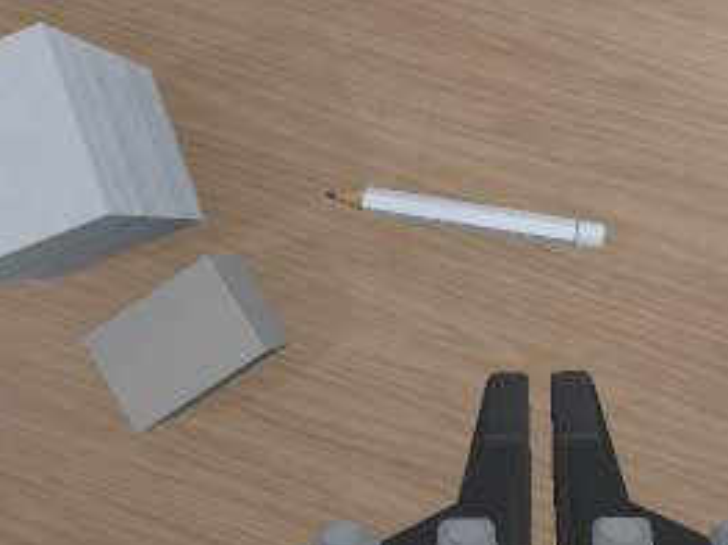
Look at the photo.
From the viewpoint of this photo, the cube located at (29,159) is 23.0 cm away.
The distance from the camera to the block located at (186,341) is 25.7 cm.
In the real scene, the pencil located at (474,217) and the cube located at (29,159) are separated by 13.0 cm, point to point.
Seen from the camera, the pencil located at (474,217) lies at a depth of 24.7 cm.
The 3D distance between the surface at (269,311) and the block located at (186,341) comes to 2.9 cm.
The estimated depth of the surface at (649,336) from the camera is 24.3 cm.
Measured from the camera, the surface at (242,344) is 25.2 cm away.
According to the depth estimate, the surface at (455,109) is 25.6 cm from the camera.
